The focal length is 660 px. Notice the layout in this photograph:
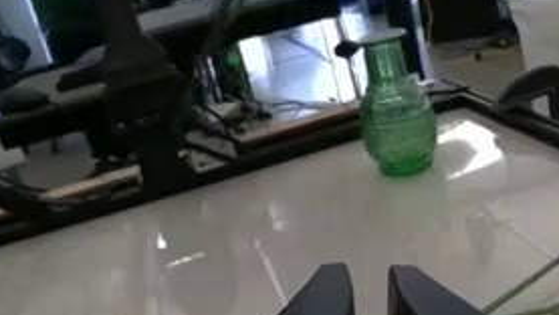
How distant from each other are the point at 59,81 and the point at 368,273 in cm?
98.9

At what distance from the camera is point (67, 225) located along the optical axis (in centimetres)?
74.0

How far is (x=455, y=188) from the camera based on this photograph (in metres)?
0.573

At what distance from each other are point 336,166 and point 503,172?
191 millimetres

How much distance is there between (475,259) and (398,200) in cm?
13.7

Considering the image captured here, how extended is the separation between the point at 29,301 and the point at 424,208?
35.6cm

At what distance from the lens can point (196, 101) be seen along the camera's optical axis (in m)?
0.765

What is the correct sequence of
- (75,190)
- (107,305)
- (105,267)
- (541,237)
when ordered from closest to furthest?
(541,237), (107,305), (105,267), (75,190)

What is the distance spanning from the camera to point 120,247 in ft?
2.115

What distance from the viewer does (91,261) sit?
625 mm

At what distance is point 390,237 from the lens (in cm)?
51.8

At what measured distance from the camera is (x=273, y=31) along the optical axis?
1253mm

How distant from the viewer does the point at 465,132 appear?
0.700 meters

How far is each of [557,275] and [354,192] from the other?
24.3cm

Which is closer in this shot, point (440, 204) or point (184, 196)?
point (440, 204)

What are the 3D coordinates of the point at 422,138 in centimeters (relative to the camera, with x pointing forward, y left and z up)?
(62.1, -13.9, 1.8)

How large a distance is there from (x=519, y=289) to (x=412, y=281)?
0.341m

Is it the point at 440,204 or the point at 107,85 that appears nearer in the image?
the point at 440,204

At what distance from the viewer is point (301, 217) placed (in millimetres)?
602

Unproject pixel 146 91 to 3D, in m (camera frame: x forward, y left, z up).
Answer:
(0.719, 0.144, 0.071)

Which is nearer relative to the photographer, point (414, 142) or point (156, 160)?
point (414, 142)

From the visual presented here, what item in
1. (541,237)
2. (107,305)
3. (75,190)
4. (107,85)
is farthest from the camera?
(75,190)

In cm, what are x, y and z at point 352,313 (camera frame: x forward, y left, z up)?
(8.9, -1.0, -2.2)
